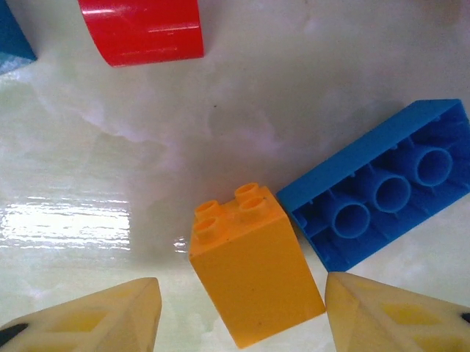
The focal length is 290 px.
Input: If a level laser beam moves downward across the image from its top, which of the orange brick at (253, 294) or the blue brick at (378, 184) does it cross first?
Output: the blue brick
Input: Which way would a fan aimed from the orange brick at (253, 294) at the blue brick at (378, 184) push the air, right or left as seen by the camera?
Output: right
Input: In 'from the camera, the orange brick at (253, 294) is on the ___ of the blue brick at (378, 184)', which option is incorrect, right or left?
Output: right
